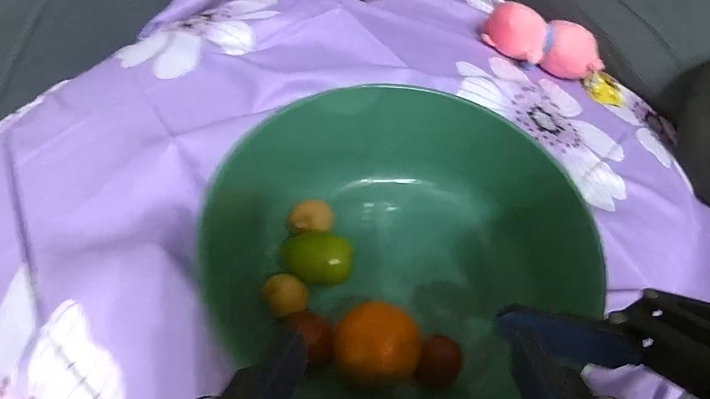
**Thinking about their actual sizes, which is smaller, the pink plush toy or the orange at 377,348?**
the orange

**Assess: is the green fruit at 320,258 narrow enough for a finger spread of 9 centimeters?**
yes

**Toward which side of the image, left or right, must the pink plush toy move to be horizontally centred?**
left

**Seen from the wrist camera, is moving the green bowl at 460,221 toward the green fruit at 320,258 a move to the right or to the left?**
left

